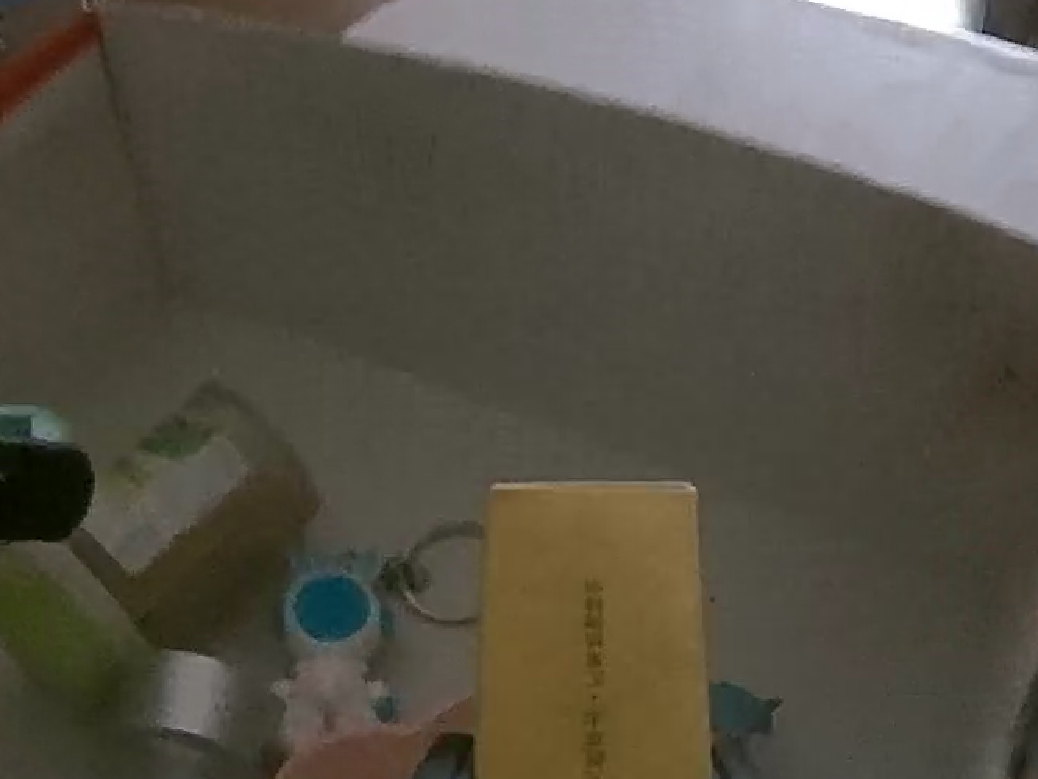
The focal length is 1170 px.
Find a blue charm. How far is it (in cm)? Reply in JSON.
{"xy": [334, 609], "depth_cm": 27.5}
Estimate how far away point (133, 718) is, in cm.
24.8
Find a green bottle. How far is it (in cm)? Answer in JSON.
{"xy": [61, 625], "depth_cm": 24.4}
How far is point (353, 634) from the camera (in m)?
0.271
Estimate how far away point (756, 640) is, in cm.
28.7
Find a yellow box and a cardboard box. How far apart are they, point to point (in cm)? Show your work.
Yellow box: pixel (595, 711), depth ≈ 13.5 cm
Cardboard box: pixel (623, 211), depth ≈ 26.3 cm
Gap across the image ≈ 9.1 cm
Depth gap = 26.3 − 13.5 = 12.8 cm
Distance = √(gap across the image² + depth gap²) = √(9.1² + 12.8²) = 15.7 cm
